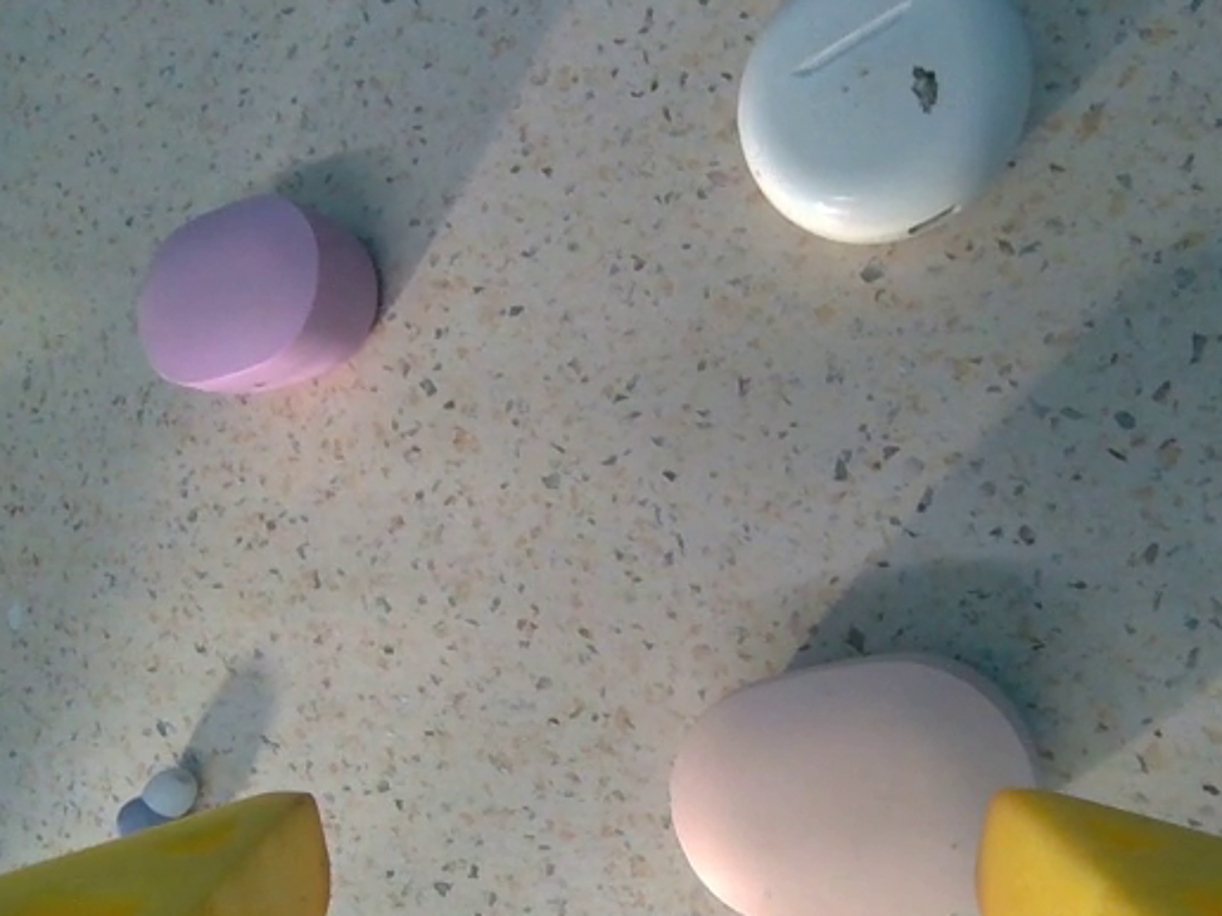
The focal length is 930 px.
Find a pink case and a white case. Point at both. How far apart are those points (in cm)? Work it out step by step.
Pink case: pixel (848, 791), depth ≈ 14.4 cm
White case: pixel (888, 88), depth ≈ 15.2 cm
Difference in the image plane ≈ 11.3 cm
Depth difference = 15.2 − 14.4 = 0.8 cm
Total distance = √(difference in the image plane² + depth difference²) = √(11.3² + 0.8²) = 11.3 cm
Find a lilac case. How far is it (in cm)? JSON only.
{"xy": [255, 293], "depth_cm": 20.5}
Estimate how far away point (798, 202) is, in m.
0.162
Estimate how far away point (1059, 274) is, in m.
0.158
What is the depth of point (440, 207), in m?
0.216
